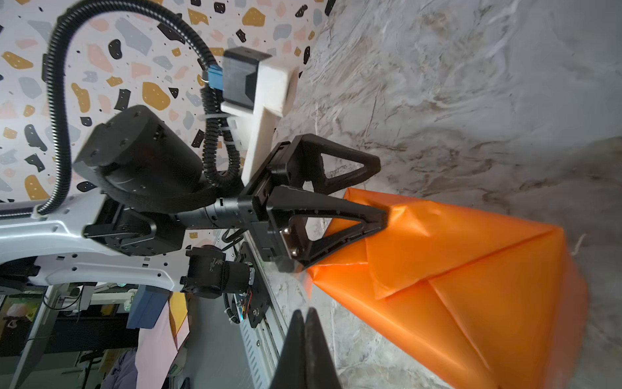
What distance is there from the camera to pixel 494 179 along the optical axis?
0.737ft

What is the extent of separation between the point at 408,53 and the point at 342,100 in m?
0.134

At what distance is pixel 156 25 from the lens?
0.507 meters

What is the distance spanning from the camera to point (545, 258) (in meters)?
0.095

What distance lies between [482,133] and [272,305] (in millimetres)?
415

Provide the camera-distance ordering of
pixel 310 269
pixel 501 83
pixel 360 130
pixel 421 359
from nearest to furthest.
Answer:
pixel 421 359 → pixel 310 269 → pixel 501 83 → pixel 360 130

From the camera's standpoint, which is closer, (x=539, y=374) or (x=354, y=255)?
(x=539, y=374)

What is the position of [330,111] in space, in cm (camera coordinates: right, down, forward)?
(4.0, -16.5, 47.2)

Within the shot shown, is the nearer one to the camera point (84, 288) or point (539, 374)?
point (539, 374)

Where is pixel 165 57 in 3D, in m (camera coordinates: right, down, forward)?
(-0.361, -0.317, 0.537)

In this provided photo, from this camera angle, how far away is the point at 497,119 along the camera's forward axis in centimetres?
23.8

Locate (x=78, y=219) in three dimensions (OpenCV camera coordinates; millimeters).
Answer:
(-235, 24, 216)

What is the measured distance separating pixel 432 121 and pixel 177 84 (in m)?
0.604

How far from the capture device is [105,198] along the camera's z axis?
0.747 ft

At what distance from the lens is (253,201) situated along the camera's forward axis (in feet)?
0.514

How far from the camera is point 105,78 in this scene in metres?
0.503

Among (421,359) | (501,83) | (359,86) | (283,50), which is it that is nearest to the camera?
(421,359)

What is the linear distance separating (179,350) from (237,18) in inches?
34.30

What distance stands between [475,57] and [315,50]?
1.442ft

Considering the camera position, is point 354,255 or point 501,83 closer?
point 354,255

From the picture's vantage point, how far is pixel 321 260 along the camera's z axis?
17.6 cm

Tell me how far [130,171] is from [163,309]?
2.640ft

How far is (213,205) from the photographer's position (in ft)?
0.650
